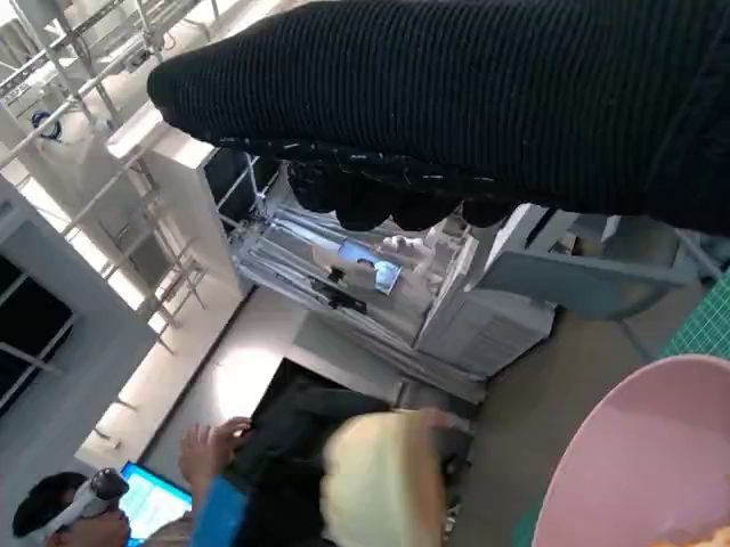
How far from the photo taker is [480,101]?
0.067 meters

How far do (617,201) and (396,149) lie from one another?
0.110ft

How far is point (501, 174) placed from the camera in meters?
0.069

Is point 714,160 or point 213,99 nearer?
point 714,160

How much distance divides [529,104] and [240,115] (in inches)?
1.92

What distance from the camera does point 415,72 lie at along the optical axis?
0.069 meters

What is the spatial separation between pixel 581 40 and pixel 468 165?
0.022 meters

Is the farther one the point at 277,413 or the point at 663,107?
the point at 277,413

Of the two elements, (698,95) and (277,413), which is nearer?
(698,95)

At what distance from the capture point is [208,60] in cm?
8.2

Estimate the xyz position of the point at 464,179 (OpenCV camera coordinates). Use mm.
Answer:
(16, -15, 73)

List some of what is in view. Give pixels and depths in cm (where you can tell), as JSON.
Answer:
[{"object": "roll", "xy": [382, 480]}, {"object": "glove", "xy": [456, 103], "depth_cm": 6.8}]

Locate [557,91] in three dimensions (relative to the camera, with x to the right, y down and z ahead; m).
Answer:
(0.026, -0.024, 0.062)

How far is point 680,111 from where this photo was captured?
0.055m

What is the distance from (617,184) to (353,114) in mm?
41

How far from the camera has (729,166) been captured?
53 mm

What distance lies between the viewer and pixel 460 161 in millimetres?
71

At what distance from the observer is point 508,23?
0.064 meters
